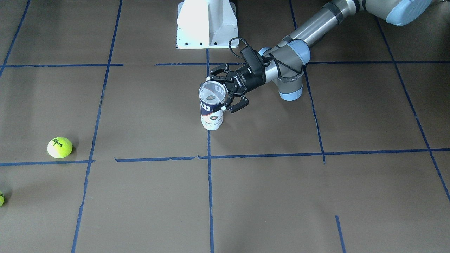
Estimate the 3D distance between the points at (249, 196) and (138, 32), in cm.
83.0
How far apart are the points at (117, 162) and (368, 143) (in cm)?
88.5
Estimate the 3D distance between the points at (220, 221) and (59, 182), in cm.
53.4
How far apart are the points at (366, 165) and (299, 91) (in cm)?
36.0
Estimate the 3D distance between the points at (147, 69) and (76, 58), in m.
0.29
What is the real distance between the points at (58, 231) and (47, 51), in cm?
71.2
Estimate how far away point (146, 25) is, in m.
1.07
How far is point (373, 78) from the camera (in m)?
1.01
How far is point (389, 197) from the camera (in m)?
0.81
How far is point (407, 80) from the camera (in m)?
1.01
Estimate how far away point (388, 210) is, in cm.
78.9
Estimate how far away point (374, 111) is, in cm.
93.9
